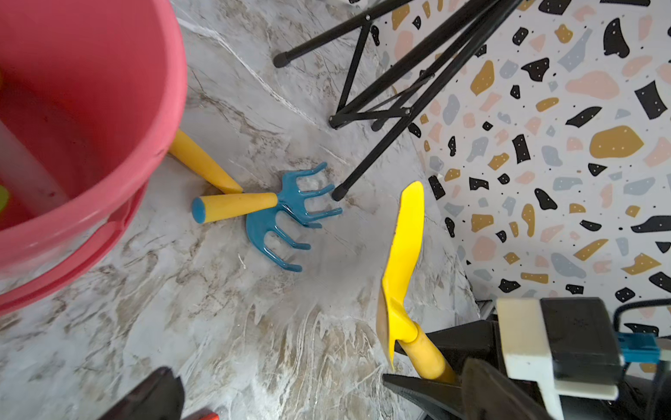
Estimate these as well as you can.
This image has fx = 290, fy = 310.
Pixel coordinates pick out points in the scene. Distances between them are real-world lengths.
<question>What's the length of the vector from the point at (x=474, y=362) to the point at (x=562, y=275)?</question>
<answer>690 mm</answer>
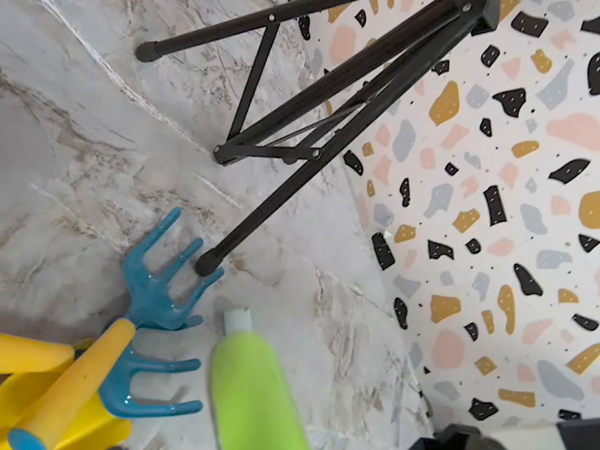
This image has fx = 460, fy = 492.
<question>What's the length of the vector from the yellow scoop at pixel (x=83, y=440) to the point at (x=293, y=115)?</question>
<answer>298 mm</answer>
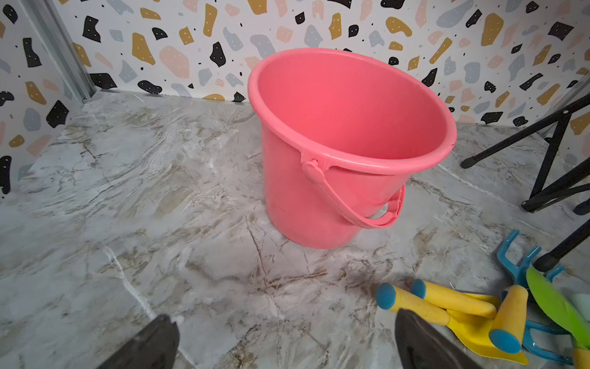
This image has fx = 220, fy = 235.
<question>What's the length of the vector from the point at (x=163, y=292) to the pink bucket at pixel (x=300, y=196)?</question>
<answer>191 mm</answer>
